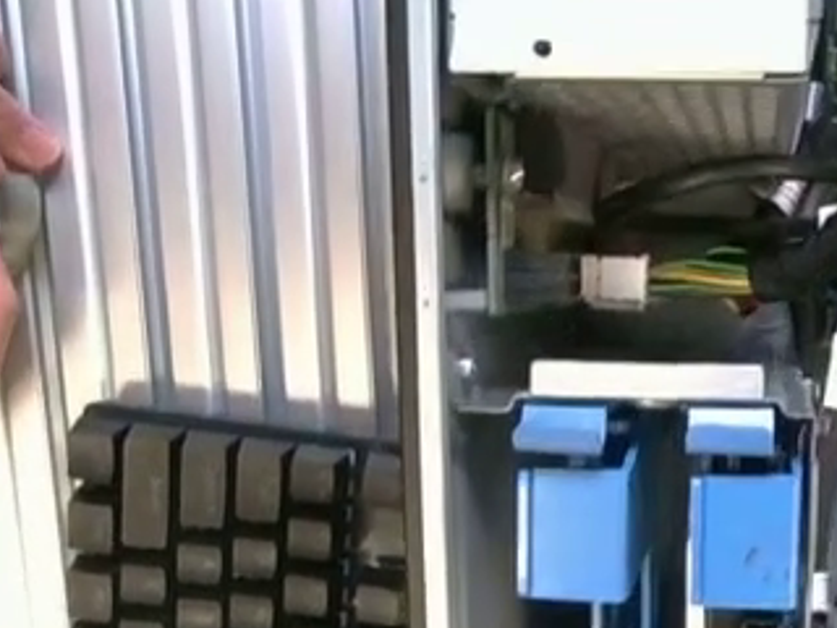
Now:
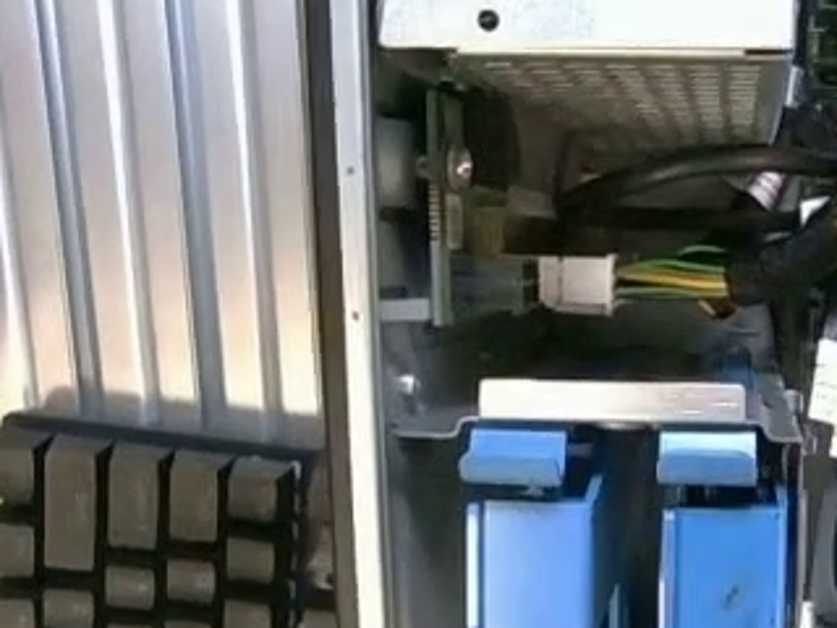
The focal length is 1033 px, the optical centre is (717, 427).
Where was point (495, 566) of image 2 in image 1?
[542, 526]
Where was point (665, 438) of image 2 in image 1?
[693, 413]
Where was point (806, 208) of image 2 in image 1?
[824, 213]
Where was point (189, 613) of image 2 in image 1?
[252, 588]
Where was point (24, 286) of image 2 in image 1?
[104, 287]
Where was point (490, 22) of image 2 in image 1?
[544, 50]
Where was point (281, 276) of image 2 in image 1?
[337, 280]
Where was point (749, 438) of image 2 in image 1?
[767, 413]
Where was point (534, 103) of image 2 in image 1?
[578, 120]
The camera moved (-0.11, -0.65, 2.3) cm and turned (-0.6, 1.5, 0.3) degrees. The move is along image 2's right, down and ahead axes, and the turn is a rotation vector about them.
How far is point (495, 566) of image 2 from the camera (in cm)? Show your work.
In image 1: (542, 526)
Lens distortion: small
Corrected for the turn = (542, 526) rotated by (0.6, -1.5, -0.3) degrees = (515, 517)
Disparity in y = 517 - 566 = -49 px
Pixels from centre = 517 - 427 = 90 px
Depth = (focal length * move down - pixels from centre * move ahead) / disparity = (1033 * (-0.65) - 90 * 2.3) / (-49) = (-671.45 - 207) / (-49) = -878.45 / (-49) = 17.9 cm
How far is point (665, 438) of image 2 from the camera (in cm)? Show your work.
In image 1: (693, 413)
Lens distortion: small
Corrected for the turn = (693, 413) rotated by (0.6, -1.5, -0.3) degrees = (666, 402)
Disparity in y = 402 - 438 = -36 px
Pixels from centre = 402 - 427 = -25 px
Depth = (focal length * move down - pixels from centre * move ahead) / disparity = (1033 * (-0.65) - (-25) * 2.3) / (-36) = (-671.45 - (-57.5)) / (-36) = -613.95 / (-36) = 17.1 cm
